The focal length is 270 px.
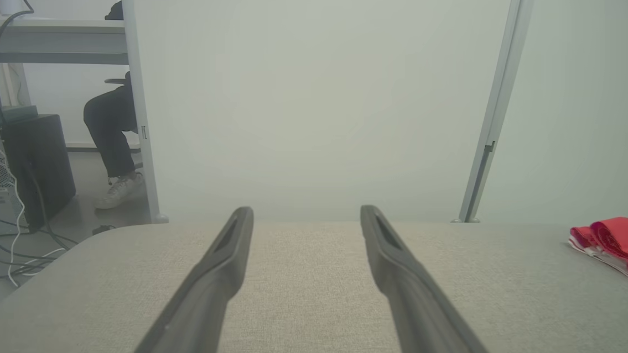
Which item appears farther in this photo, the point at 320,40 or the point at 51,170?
the point at 51,170

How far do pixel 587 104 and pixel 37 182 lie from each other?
7.009 feet

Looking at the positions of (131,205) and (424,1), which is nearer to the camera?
(424,1)

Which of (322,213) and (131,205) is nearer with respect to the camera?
(322,213)

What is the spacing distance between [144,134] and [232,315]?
26.01 inches

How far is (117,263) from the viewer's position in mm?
369

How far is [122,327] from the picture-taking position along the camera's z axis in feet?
0.85

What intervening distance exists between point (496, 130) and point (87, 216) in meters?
1.91

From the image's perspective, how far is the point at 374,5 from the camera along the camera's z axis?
704 mm

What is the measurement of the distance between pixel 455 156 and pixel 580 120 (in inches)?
17.05

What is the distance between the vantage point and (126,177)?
5.199 ft

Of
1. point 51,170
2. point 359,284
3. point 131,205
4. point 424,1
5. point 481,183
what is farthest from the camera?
point 131,205

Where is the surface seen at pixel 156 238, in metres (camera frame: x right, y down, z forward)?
(-0.263, 0.104, 0.443)

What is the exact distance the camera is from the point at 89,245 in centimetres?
42.6

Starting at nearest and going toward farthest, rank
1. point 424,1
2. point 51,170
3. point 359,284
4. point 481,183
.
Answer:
point 359,284, point 424,1, point 481,183, point 51,170

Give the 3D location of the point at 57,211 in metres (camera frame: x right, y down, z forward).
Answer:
(-1.296, 0.173, 1.305)

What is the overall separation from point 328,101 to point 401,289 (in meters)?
0.73

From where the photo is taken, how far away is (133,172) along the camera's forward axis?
1.61 metres

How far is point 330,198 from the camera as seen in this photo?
0.85m

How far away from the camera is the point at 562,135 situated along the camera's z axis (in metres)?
0.86

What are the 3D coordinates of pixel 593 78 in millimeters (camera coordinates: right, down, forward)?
(864, -306, 811)

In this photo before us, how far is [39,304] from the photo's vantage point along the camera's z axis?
289mm

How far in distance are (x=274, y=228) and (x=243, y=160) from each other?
0.36 meters
